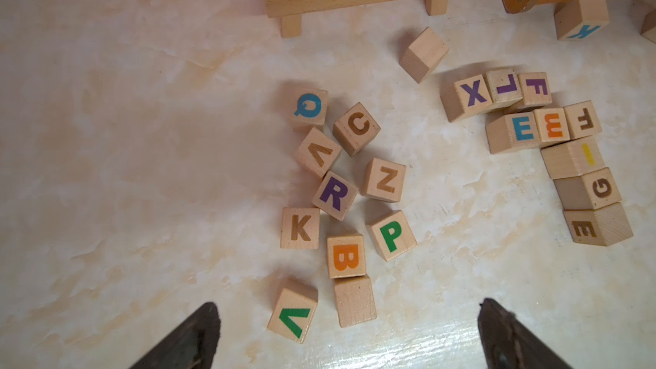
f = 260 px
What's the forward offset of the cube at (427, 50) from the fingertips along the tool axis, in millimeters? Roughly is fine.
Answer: around 194 mm
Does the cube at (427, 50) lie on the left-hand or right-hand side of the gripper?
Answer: right
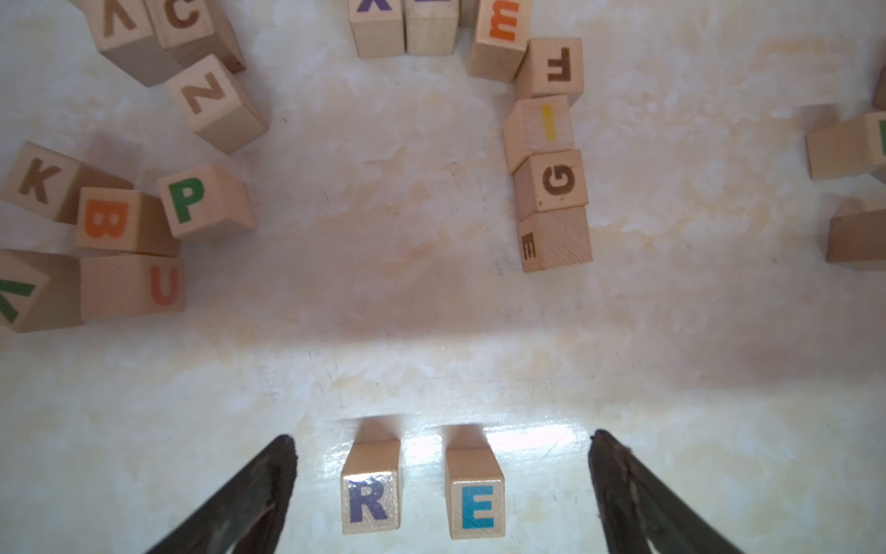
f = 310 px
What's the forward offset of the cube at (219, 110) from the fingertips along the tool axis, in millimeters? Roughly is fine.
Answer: around 118 mm
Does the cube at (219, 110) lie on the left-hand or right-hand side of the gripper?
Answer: left
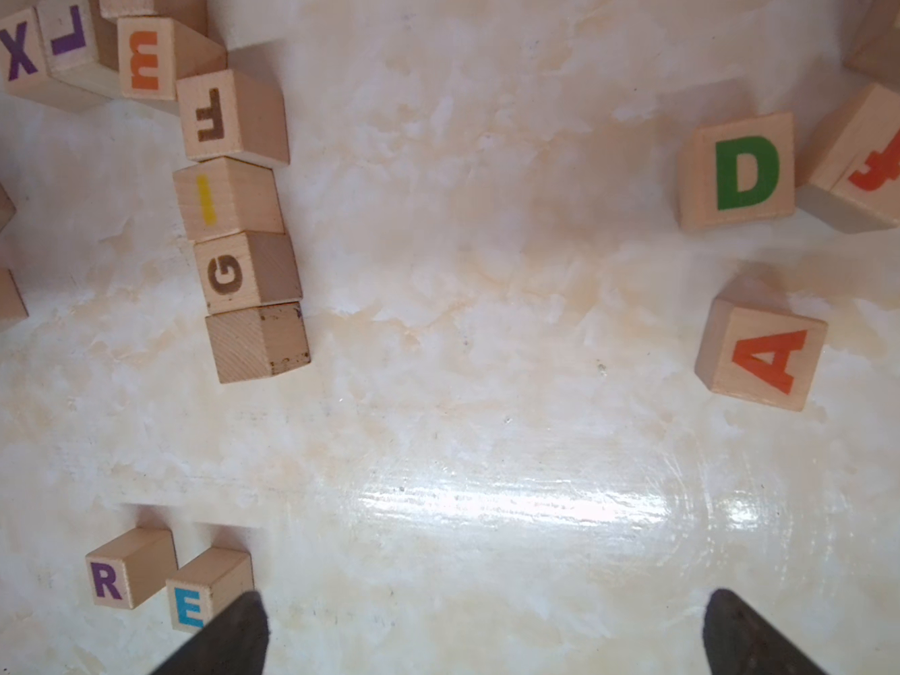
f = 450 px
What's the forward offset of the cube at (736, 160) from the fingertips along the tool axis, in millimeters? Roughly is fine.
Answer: around 95 mm
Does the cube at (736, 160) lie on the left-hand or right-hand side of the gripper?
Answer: right
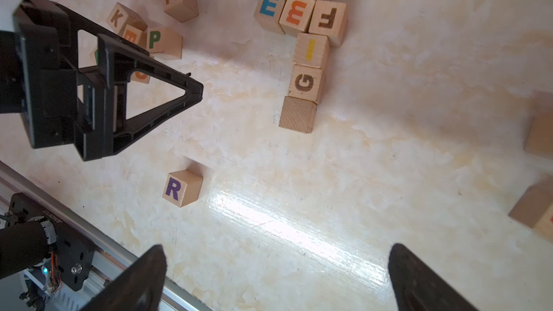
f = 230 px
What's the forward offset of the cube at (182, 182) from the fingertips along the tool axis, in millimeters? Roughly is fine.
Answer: around 147 mm
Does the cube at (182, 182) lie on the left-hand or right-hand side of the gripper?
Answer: left
